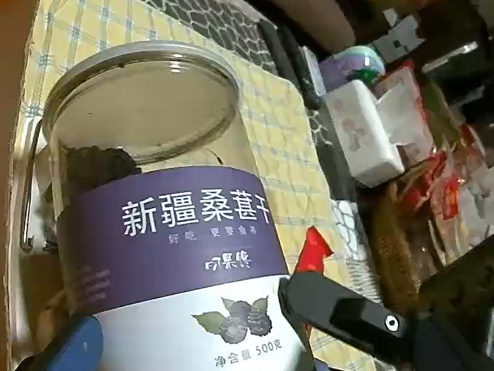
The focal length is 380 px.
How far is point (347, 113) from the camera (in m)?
0.593
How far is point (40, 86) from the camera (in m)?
0.211
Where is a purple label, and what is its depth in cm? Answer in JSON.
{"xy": [168, 232], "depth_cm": 11.0}
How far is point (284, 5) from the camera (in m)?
1.102
